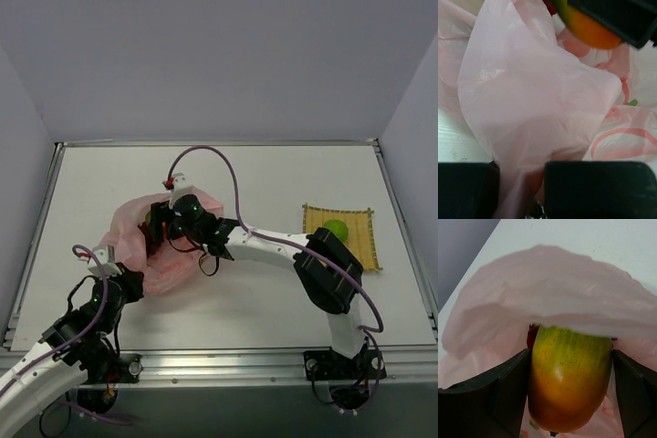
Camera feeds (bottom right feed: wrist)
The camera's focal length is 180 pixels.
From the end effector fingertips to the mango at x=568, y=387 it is 0.046 m.
